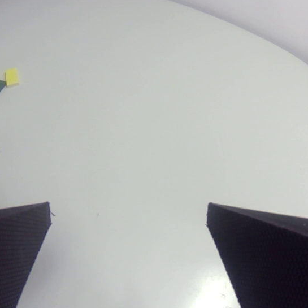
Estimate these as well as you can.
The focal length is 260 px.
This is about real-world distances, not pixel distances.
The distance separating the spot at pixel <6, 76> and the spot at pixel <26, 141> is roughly fourteen centimetres.
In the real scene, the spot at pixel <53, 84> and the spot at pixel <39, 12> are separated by twenty-eight centimetres, point to point.
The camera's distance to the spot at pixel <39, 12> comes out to fifty centimetres.
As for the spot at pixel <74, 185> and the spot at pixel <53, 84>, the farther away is the spot at pixel <53, 84>.
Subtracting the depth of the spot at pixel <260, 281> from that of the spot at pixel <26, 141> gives twenty-four centimetres.
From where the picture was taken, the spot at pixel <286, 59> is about fifty-seven centimetres away.
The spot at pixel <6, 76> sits thirty-seven centimetres from the camera.
